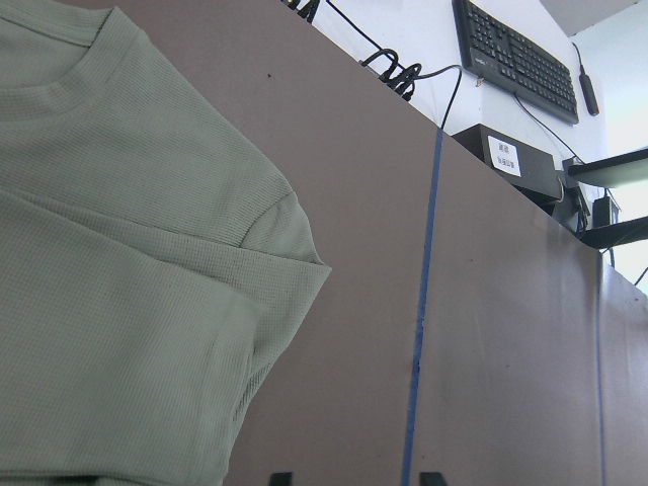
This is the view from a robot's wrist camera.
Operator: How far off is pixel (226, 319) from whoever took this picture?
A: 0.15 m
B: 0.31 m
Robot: B
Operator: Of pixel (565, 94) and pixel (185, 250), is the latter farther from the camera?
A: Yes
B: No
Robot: B
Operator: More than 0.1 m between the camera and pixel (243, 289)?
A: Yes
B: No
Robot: A
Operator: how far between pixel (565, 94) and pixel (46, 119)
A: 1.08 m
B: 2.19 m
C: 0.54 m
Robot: A
